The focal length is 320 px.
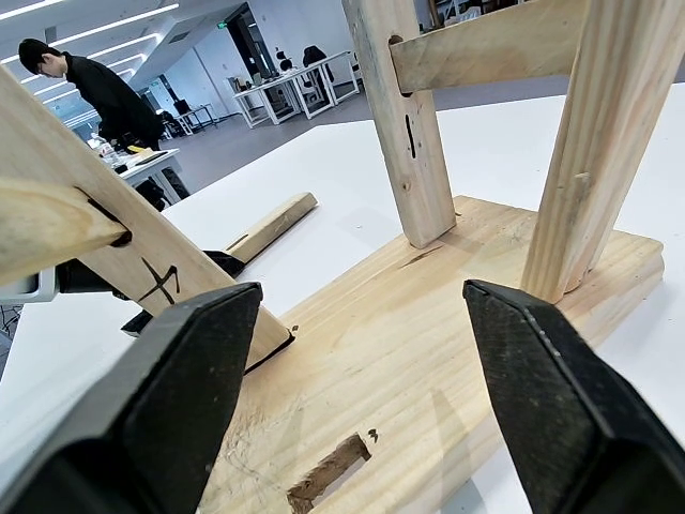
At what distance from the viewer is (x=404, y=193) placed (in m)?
0.211

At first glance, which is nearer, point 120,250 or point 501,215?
point 120,250

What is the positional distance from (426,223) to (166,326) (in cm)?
18.4

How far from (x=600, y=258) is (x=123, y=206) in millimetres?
229

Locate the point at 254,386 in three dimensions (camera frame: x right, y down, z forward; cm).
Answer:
(-5.5, 6.3, 18.0)

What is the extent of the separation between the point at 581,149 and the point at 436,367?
101 millimetres

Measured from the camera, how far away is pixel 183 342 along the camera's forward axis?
6.3 cm

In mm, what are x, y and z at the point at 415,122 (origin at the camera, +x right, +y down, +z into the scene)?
(37, -89, 193)

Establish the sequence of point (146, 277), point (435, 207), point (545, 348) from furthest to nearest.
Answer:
1. point (435, 207)
2. point (146, 277)
3. point (545, 348)

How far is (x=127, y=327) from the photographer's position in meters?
0.300

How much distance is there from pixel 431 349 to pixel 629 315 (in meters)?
0.098

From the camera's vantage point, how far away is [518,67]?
12.6 cm

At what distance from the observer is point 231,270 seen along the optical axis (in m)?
0.350

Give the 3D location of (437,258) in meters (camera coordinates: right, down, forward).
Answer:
(0.054, -0.010, 0.211)

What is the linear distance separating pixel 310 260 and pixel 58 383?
0.253 metres

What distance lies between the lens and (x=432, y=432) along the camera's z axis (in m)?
0.127

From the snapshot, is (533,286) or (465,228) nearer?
(533,286)

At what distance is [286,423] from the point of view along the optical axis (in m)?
0.153

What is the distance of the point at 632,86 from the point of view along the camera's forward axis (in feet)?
0.296

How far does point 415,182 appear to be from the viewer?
20.8 cm

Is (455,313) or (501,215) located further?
(501,215)

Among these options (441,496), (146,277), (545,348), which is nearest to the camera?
(545,348)

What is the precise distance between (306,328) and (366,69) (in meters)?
0.154
